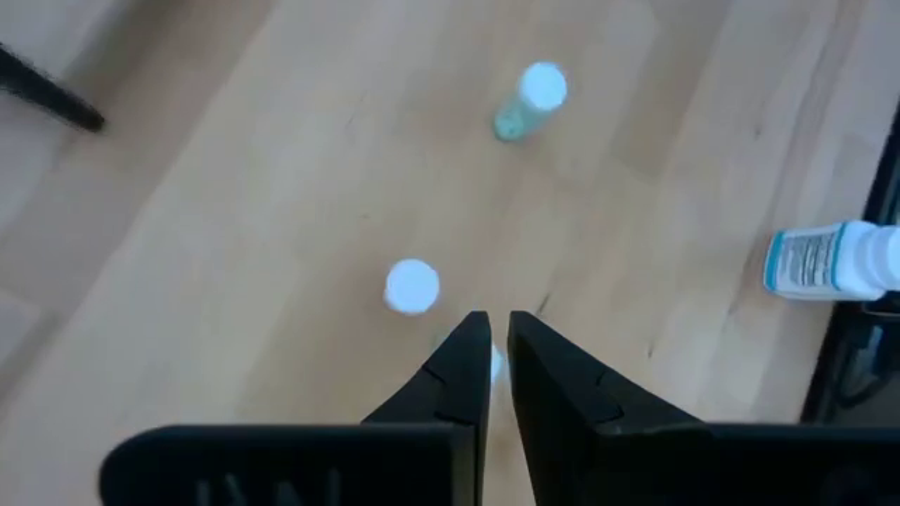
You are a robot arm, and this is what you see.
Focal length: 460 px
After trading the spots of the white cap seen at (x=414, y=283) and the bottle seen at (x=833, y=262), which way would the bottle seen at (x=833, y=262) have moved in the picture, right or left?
left
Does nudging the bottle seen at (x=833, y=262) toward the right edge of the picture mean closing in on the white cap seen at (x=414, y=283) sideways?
no
